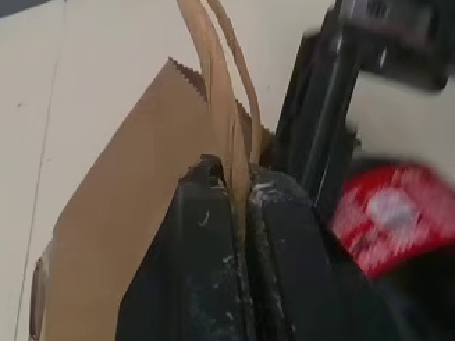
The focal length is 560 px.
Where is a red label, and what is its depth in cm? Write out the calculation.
Location: (397, 213)
Endpoints: (399, 165), (423, 253)
Size in the image = sqrt((423 - 399)^2 + (253 - 165)^2) = 91 px
Real size ≈ 2.4 cm
Depth = focal length * real size / size in the image = 560 * 2.4 / 91 = 14.8 cm
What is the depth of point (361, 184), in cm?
14.5
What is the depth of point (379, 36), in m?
0.136
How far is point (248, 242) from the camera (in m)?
0.073
